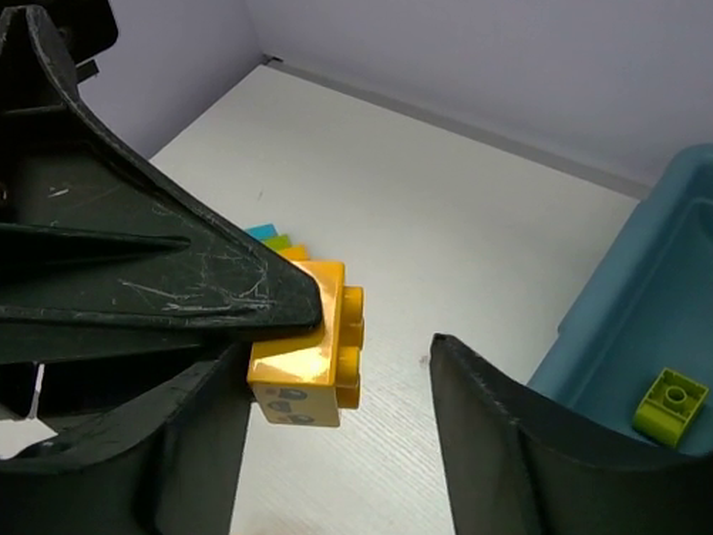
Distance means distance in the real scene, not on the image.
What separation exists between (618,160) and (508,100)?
0.128 meters

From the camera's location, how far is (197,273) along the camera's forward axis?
0.409 ft

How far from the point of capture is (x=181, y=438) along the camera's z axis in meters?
0.085

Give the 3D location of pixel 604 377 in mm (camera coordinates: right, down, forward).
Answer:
(188, 84, 429)

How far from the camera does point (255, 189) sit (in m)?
0.666

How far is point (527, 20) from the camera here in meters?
0.524

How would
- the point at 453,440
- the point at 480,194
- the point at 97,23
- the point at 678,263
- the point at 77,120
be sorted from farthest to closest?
1. the point at 480,194
2. the point at 678,263
3. the point at 97,23
4. the point at 77,120
5. the point at 453,440

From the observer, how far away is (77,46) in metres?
0.201

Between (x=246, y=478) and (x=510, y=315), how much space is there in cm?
26.7

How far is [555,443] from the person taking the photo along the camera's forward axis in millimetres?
76

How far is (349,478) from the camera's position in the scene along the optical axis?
1.464 ft

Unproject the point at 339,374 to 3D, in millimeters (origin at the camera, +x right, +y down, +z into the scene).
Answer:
(-4, 24, 124)

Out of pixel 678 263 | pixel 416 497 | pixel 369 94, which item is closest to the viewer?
pixel 416 497

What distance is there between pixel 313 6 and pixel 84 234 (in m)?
0.666

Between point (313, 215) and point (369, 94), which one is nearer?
point (313, 215)

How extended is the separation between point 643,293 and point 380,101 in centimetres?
41.8

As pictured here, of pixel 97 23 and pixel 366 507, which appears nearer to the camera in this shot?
pixel 97 23

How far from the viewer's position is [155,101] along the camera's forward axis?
758 millimetres

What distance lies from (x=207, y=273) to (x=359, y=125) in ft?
1.974

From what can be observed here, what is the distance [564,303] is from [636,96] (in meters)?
0.198

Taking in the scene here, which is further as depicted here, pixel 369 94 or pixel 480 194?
pixel 369 94

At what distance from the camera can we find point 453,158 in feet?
2.074

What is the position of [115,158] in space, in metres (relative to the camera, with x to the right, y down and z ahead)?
(-0.059, -0.027, 0.136)
